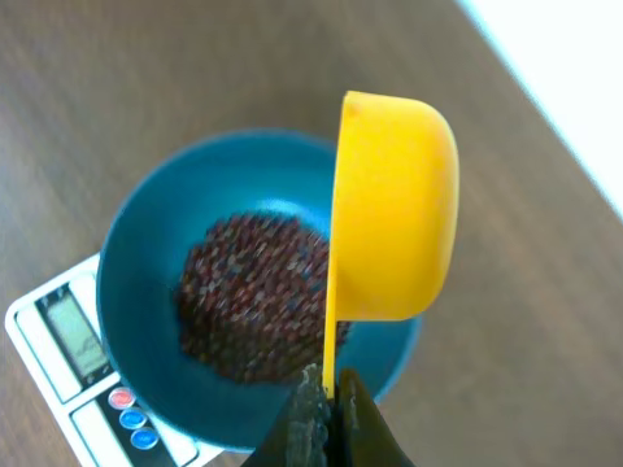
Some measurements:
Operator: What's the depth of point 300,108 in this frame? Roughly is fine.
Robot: ~15 in
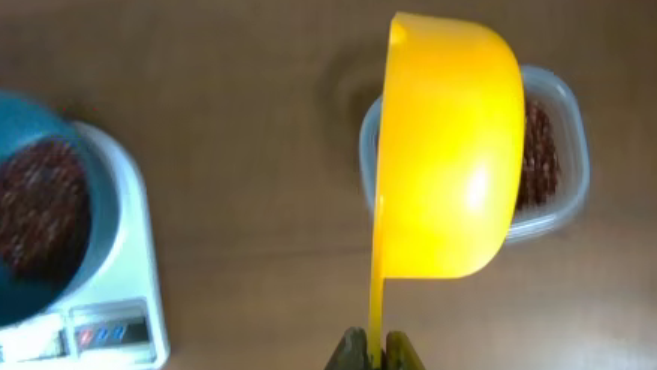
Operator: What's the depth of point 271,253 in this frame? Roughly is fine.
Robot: ~17 in
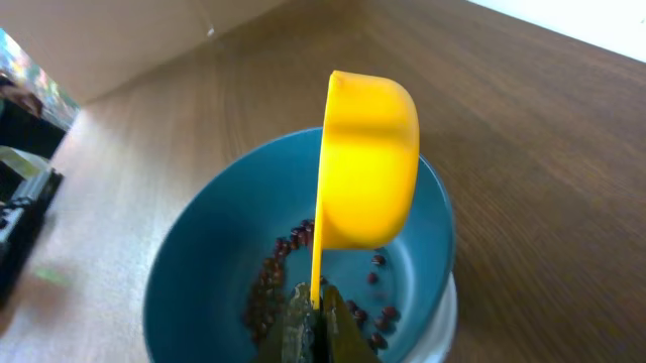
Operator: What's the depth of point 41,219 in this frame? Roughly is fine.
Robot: ~20 in
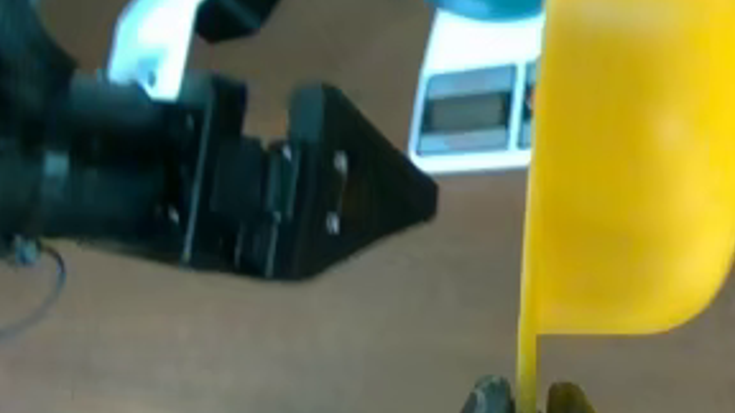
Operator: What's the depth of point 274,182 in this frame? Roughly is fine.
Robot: ~11 in
